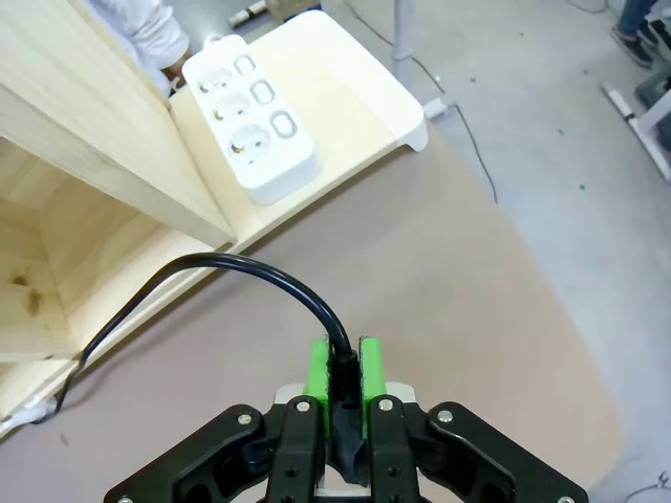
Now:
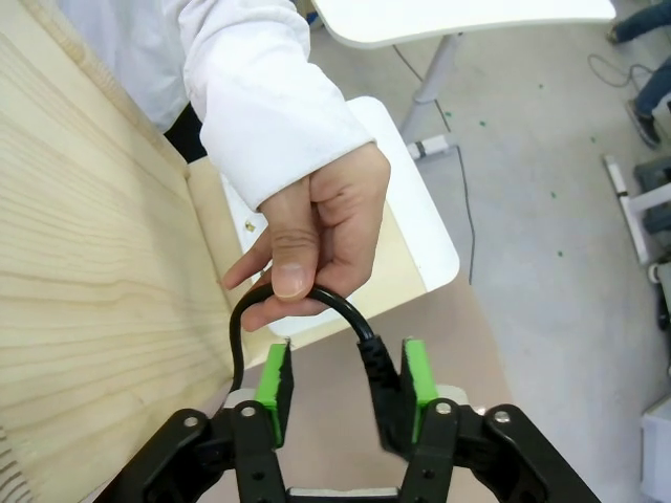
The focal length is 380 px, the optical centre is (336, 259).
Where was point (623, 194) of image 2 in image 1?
[630, 116]
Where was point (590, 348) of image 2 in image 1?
[637, 275]
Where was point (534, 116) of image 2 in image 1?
[523, 63]
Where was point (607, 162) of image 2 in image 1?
[606, 90]
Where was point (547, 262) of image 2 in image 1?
[572, 197]
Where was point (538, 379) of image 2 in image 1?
[592, 318]
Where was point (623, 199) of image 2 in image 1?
[632, 121]
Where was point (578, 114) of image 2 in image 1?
[565, 52]
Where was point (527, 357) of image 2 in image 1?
[576, 297]
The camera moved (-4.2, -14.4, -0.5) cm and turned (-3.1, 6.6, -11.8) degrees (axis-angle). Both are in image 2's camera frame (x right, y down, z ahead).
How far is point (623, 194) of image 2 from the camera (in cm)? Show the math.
In image 1: (630, 116)
Lens distortion: too large to triangulate
Depth by eye ≈ 138.0 cm
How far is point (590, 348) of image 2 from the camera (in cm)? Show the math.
In image 1: (637, 275)
Lens distortion: too large to triangulate
Depth by eye ≈ 129.6 cm
